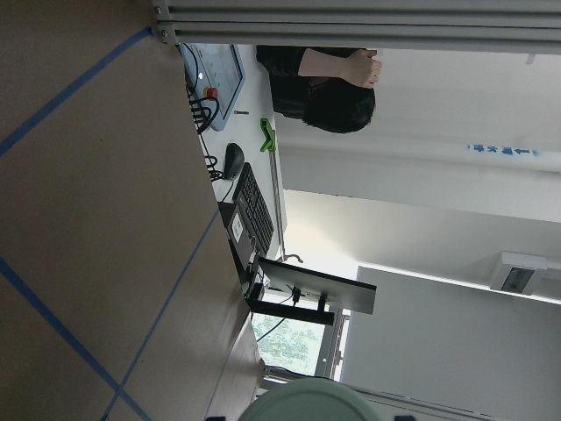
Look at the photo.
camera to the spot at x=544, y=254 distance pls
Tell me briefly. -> About 237.9 cm from the camera.
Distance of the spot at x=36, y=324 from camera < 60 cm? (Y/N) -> Y
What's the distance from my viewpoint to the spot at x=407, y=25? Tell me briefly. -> Its depth is about 48.9 cm.
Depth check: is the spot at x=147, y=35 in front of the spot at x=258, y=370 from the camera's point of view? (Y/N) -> Y
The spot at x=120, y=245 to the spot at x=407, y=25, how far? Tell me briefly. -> About 46.9 cm, straight-line.
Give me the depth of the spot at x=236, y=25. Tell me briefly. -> That's 54.8 cm.
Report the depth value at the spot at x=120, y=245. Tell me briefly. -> Maybe 56.8 cm.
